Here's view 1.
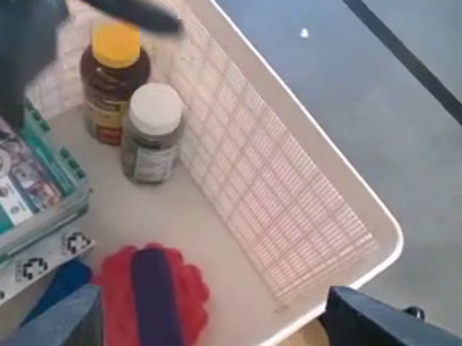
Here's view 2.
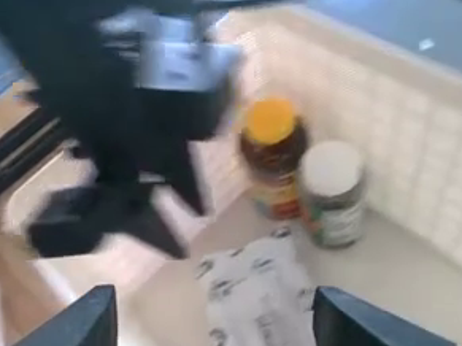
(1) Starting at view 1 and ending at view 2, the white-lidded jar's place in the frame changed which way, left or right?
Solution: Right
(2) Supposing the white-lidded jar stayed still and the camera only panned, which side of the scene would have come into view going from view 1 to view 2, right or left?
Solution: Left
